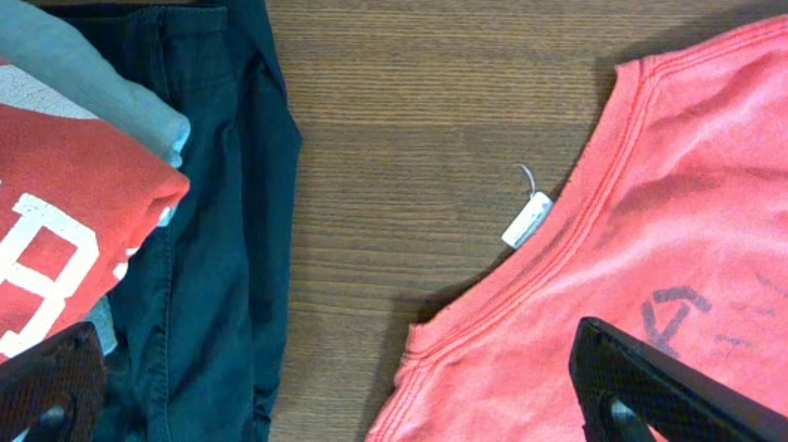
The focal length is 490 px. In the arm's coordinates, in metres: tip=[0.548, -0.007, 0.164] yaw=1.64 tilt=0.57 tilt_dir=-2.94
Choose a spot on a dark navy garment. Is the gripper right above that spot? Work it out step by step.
Dark navy garment: at (198, 298)
Spot straight below the gripper: (364, 273)
Error right in the image ≈ -0.075 m
Error up in the image ≈ -0.009 m
Image right, in the arm's axes = (cos(yaw), sin(yaw)) = (cos(1.64), sin(1.64)) = (-0.069, 0.998)
Image up, in the arm's axes = (-sin(yaw), cos(yaw)) = (-0.998, -0.069)
Move = error right × image right + error up × image up = -0.075 × (-0.069, 0.998) + (-0.009) × (-0.998, -0.069) = (0.014, -0.074) m
Target = tip + move = (0.548, -0.007) + (0.014, -0.074) = (0.562, -0.081) m
Length of the move = √(0.014² + (-0.074)²) = 0.075 m
Lined up (within 0.02 m)? 0.075 ≥ 0.02, so no
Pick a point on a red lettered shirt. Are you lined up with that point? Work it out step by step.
Red lettered shirt: at (17, 195)
Spot straight below the gripper: (364, 273)
Error right in the image ≈ -0.115 m
Error up in the image ≈ 0.033 m
Image right, in the arm's axes = (cos(yaw), sin(yaw)) = (cos(1.64), sin(1.64)) = (-0.069, 0.998)
Image up, in the arm's axes = (-sin(yaw), cos(yaw)) = (-0.998, -0.069)
Move = error right × image right + error up × image up = -0.115 × (-0.069, 0.998) + 0.033 × (-0.998, -0.069) = (-0.025, -0.117) m
Target = tip + move = (0.548, -0.007) + (-0.025, -0.117) = (0.523, -0.124) m
Length of the move = √((-0.025)² + (-0.117)²) = 0.120 m
Lined up (within 0.02 m)? 0.120 ≥ 0.02, so no
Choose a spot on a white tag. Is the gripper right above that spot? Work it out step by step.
White tag: at (529, 219)
Spot straight below the gripper: (364, 273)
Error right in the image ≈ 0.086 m
Error up in the image ≈ 0.030 m
Image right, in the arm's axes = (cos(yaw), sin(yaw)) = (cos(1.64), sin(1.64)) = (-0.069, 0.998)
Image up, in the arm's axes = (-sin(yaw), cos(yaw)) = (-0.998, -0.069)
Move = error right × image right + error up × image up = 0.086 × (-0.069, 0.998) + 0.030 × (-0.998, -0.069) = (-0.036, 0.084) m
Target = tip + move = (0.548, -0.007) + (-0.036, 0.084) = (0.512, 0.077) m
Length of the move = √((-0.036)² + 0.084²) = 0.091 m
Lined up (within 0.02 m)? 0.091 ≥ 0.02, so no
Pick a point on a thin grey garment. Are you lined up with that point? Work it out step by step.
Thin grey garment: at (14, 30)
Spot straight below the gripper: (364, 273)
Error right in the image ≈ -0.145 m
Error up in the image ≈ 0.104 m
Image right, in the arm's axes = (cos(yaw), sin(yaw)) = (cos(1.64), sin(1.64)) = (-0.069, 0.998)
Image up, in the arm's axes = (-sin(yaw), cos(yaw)) = (-0.998, -0.069)
Move = error right × image right + error up × image up = -0.145 × (-0.069, 0.998) + 0.104 × (-0.998, -0.069) = (-0.094, -0.152) m
Target = tip + move = (0.548, -0.007) + (-0.094, -0.152) = (0.454, -0.159) m
Length of the move = √((-0.094)² + (-0.152)²) = 0.179 m
Lined up (within 0.02 m)? 0.179 ≥ 0.02, so no
